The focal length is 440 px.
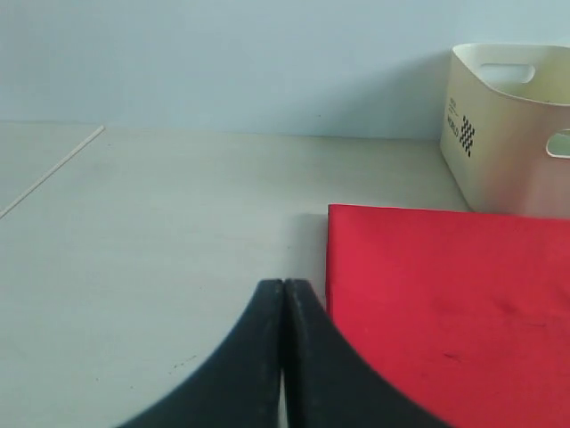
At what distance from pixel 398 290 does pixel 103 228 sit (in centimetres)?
30.8

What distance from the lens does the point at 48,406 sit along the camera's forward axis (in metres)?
0.295

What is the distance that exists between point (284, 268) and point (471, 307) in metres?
0.162

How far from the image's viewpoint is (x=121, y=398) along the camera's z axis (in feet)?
0.983

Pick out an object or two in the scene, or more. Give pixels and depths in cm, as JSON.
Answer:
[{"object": "cream bin", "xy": [508, 134], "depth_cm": 42.5}]

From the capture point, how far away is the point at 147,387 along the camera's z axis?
0.307 m

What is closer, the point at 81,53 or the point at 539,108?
the point at 539,108

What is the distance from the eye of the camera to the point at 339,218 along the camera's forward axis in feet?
1.406

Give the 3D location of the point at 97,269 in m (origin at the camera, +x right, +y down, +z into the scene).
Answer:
(-0.174, 0.070, 0.413)

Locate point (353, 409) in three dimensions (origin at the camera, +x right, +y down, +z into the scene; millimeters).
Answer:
(10, 30, 62)

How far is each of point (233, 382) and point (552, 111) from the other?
41.6 cm

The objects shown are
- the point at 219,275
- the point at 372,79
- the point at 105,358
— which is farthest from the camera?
the point at 372,79

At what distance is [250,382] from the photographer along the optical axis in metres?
0.069

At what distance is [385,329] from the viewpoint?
0.331 meters

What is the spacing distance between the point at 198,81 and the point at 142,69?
0.081 metres

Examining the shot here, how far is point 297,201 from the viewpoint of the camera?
51.5 cm

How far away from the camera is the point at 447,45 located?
1.925 feet
